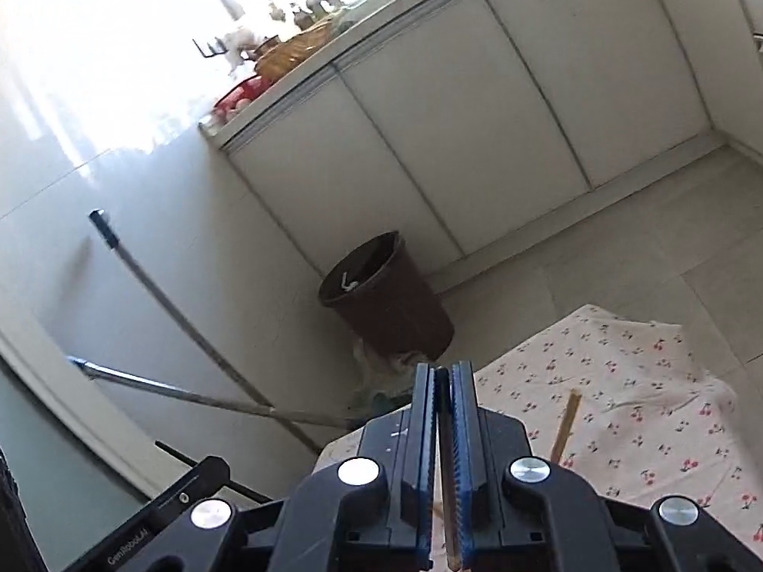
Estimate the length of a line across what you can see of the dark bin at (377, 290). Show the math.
True size ≈ 21.6 cm
Opposite edges: (352, 329), (428, 284)
Apparent size = √((428 - 352)² + (329 - 284)²) = 88 px
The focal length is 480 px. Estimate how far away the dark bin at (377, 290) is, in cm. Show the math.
Depth = focal length × true size / apparent size = 480 × 21.6 / 88 = 117.8 cm
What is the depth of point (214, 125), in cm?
117.5
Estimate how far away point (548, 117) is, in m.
1.147
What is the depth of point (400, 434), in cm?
9.1
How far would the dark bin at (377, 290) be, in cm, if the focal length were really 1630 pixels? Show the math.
Depth = focal length × true size / apparent size = 1630 × 21.6 / 88 = 400.1 cm
